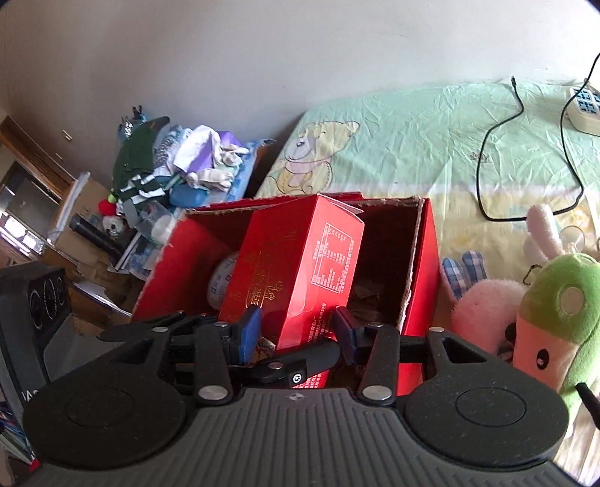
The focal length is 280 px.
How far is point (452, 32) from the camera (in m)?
0.332
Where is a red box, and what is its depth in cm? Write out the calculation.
Location: (296, 261)
Opposite edges: (272, 341), (320, 195)
Size in pixels = √((320 − 272)² + (341 − 195)²) = 154 px
Actual size ≈ 7.4 cm
Depth = focal length × actual size / size in pixels = 280 × 7.4 / 154 = 13.5 cm
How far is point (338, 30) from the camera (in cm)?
42.2
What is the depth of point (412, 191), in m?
0.348
